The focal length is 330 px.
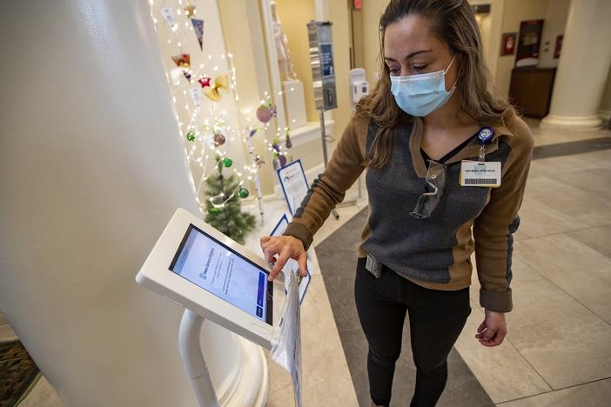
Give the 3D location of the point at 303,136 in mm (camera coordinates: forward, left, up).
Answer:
(4121, 27, 841)

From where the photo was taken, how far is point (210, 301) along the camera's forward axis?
556 millimetres

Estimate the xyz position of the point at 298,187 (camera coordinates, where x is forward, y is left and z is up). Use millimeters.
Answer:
(2461, 49, 121)

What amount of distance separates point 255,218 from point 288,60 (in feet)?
6.68

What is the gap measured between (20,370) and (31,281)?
1.81 meters

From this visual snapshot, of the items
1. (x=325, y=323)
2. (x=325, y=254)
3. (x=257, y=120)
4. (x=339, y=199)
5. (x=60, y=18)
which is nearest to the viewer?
(x=60, y=18)

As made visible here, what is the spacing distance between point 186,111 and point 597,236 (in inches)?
143

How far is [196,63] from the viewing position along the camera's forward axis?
121 inches

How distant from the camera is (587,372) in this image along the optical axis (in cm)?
160

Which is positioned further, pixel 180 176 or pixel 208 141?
pixel 208 141

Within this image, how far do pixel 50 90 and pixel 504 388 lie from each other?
2.07 meters

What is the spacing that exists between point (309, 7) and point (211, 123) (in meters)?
2.13

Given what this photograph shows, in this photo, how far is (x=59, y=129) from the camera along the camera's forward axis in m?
0.76

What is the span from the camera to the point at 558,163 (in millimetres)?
4293

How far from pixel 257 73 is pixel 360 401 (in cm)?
290

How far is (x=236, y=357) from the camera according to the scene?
140cm

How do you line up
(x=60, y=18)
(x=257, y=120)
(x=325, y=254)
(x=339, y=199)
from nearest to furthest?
(x=60, y=18)
(x=339, y=199)
(x=325, y=254)
(x=257, y=120)

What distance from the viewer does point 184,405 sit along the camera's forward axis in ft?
3.86

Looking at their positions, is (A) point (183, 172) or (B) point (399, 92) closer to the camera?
(B) point (399, 92)

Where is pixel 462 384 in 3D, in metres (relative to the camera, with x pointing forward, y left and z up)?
(1.59, -0.77, -0.88)

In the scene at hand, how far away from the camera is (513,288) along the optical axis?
216cm

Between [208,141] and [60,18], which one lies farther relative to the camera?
[208,141]

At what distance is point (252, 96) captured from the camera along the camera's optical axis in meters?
3.33
